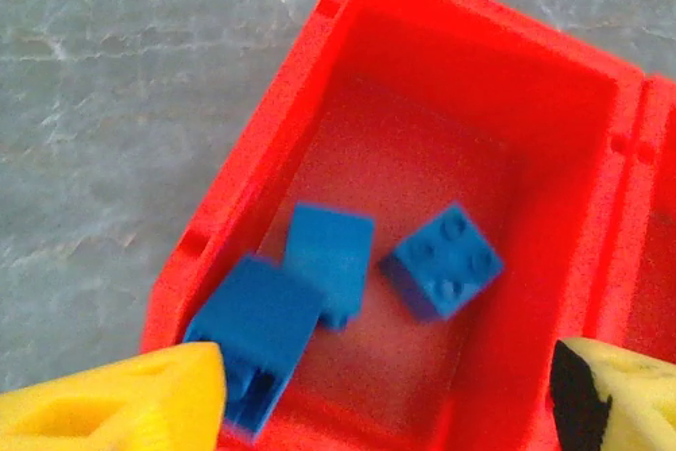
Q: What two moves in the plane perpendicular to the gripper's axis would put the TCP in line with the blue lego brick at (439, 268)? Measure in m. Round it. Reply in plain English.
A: Move 0.02 m to the right and 0.05 m down.
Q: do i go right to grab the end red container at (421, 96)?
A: yes
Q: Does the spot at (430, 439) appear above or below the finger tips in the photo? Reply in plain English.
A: In the photo, the spot at (430, 439) is below the finger tips.
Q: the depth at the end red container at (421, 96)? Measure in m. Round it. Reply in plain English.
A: I'd estimate 0.25 m.
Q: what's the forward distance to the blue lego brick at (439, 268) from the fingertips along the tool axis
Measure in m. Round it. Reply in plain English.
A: Around 0.09 m to go.
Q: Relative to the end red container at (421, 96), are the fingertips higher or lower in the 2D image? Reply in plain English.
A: In the 2D image, the fingertips appear lower than the end red container at (421, 96).
